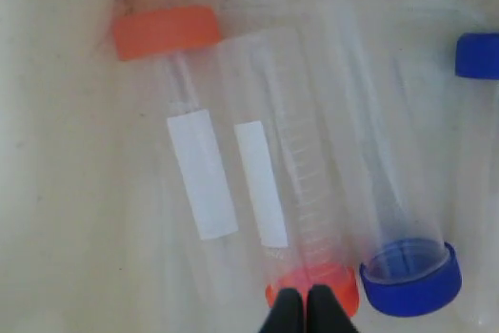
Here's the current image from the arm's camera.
**From the camera, how far is the orange cap located at <145, 34>?**
5.8 inches

**Actual length of the orange cap located at <145, 34>, please.**
1.4 inches

